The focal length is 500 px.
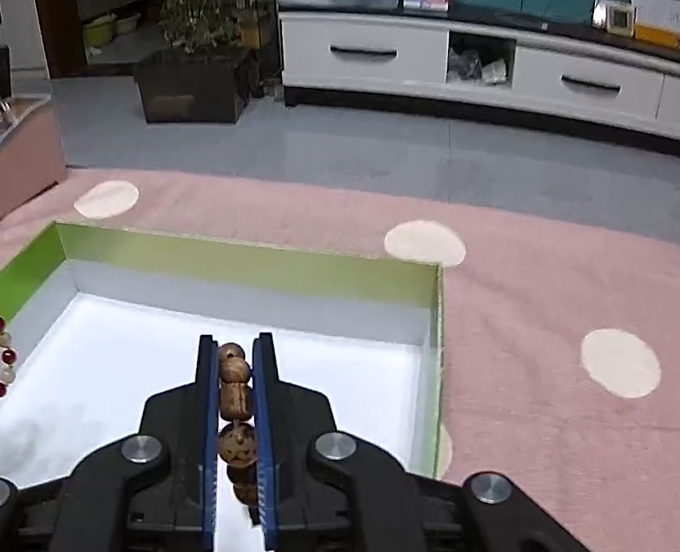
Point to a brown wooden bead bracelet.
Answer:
(235,402)

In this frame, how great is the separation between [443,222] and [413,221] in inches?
1.14

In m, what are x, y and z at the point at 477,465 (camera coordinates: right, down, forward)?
(0.085, 0.112, 0.276)

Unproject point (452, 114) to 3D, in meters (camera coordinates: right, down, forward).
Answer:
(0.431, -0.577, 1.762)

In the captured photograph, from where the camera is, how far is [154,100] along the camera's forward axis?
5.486 ft

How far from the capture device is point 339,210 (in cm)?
47.7

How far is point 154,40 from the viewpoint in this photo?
2.826m

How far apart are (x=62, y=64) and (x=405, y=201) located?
261.6 cm

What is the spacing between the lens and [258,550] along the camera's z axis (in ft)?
0.753

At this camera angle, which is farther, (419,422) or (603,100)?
(603,100)

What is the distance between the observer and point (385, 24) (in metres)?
1.558

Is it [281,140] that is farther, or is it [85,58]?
[85,58]

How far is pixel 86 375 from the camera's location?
307 mm

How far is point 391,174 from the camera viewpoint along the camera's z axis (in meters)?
1.461

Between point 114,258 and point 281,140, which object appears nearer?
point 114,258

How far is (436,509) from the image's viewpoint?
0.252ft

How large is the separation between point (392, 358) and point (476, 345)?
63mm

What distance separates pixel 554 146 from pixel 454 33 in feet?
1.752
